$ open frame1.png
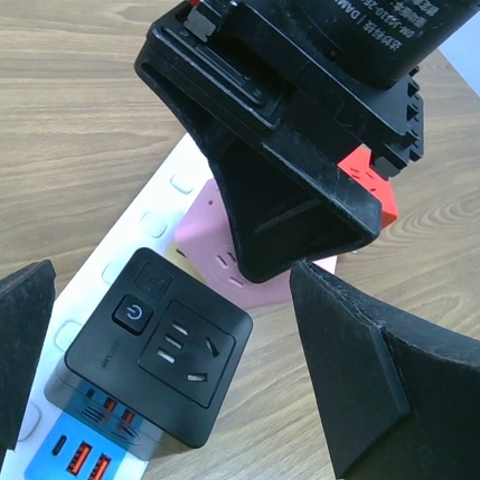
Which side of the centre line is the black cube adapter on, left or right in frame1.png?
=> left
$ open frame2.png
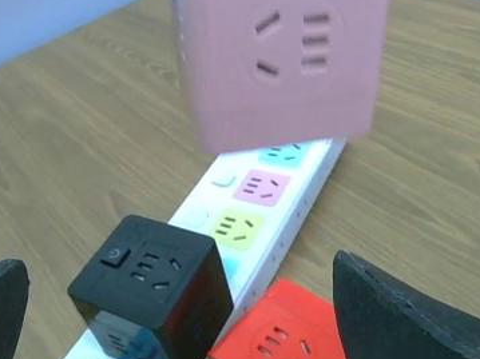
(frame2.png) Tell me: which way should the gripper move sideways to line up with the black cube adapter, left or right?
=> left
